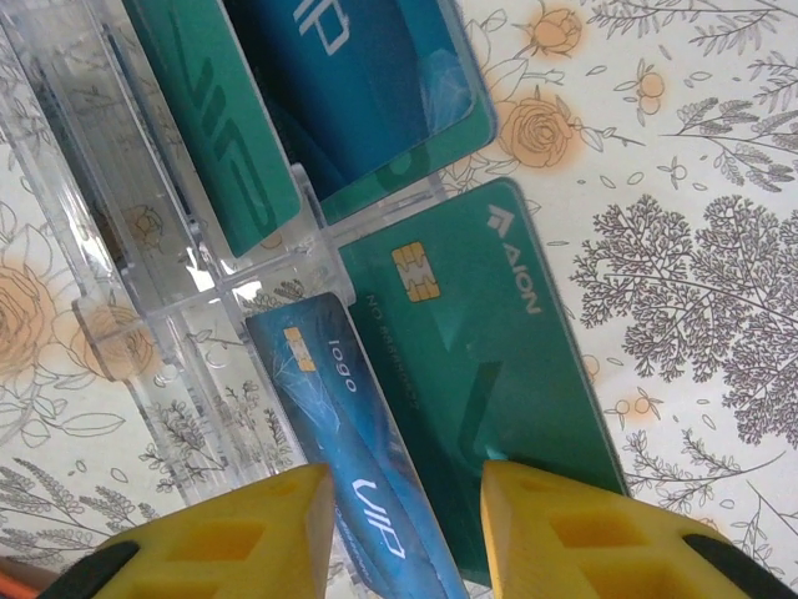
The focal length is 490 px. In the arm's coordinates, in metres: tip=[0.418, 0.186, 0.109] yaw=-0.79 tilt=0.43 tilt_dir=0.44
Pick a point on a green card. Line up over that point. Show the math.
Green card: pixel (486, 337)
Where the gripper would land: (405, 476)
Gap right in the picture ≈ 0.013 m
Gap up in the picture ≈ 0.028 m
Picture right, in the arm's axes = (cos(yaw), sin(yaw)) = (cos(-0.79), sin(-0.79)) = (0.704, -0.710)
Picture up, in the arm's axes = (-sin(yaw), cos(yaw)) = (0.710, 0.704)
Move = gap right × picture right + gap up × picture up = 0.013 × (0.704, -0.710) + 0.028 × (0.710, 0.704) = (0.029, 0.010) m
New position = tip + move = (0.418, 0.186) + (0.029, 0.010) = (0.447, 0.196) m
Length of the move = √(0.029² + 0.010²) = 0.031 m
Lined up already (within 0.02 m)? 0.031 ≥ 0.02, so no
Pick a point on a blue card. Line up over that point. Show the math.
Blue card: pixel (343, 426)
Where the gripper would land: (405, 476)
Gap right in the picture ≈ -0.012 m
Gap up in the picture ≈ 0.008 m
Picture right, in the arm's axes = (cos(yaw), sin(yaw)) = (cos(-0.79), sin(-0.79)) = (0.704, -0.710)
Picture up, in the arm's axes = (-sin(yaw), cos(yaw)) = (0.710, 0.704)
Move = gap right × picture right + gap up × picture up = -0.012 × (0.704, -0.710) + 0.008 × (0.710, 0.704) = (-0.003, 0.014) m
New position = tip + move = (0.418, 0.186) + (-0.003, 0.014) = (0.415, 0.200) m
Length of the move = √((-0.003)² + 0.014²) = 0.014 m
Lined up already (within 0.02 m)? 0.014 < 0.02, so yes
